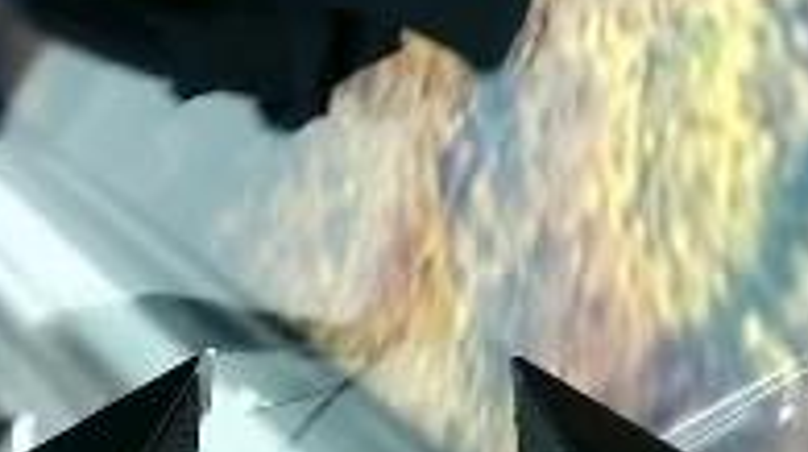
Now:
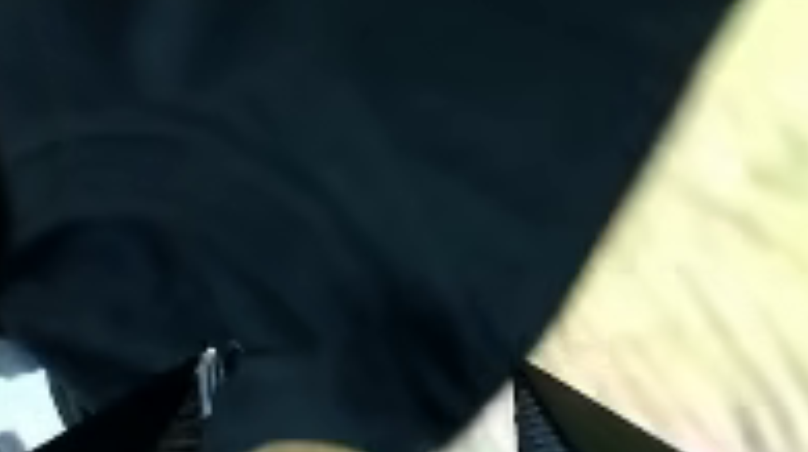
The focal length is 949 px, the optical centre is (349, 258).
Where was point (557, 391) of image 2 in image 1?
on the gripper
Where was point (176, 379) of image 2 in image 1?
on the gripper
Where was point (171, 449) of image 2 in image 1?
on the gripper
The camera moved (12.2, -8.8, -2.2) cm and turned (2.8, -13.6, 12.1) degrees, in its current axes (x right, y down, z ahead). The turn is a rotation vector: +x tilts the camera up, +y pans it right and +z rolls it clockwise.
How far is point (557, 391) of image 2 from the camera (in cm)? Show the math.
Same point in image 1: it moves with the camera, so can't triangulate
Estimated depth ≈ 15.0 cm
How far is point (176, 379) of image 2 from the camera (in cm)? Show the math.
Same point in image 1: it moves with the camera, so can't triangulate
Estimated depth ≈ 15.5 cm
